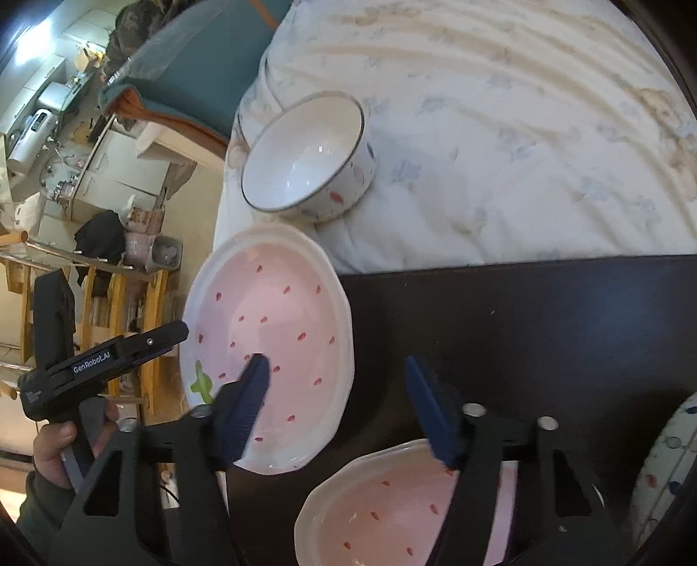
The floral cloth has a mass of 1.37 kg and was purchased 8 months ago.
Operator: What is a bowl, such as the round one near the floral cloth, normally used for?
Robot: A bowl is normally used for holding or serving food.
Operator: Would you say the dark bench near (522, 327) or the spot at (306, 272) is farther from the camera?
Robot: spot at (306, 272)
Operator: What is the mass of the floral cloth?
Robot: The mass of the floral cloth is 1.37 kg.
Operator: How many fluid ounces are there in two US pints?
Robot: There are 32 US fluid ounces in two US pints.
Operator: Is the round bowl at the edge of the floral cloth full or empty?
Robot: It is empty.
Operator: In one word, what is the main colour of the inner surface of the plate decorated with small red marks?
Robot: Pink
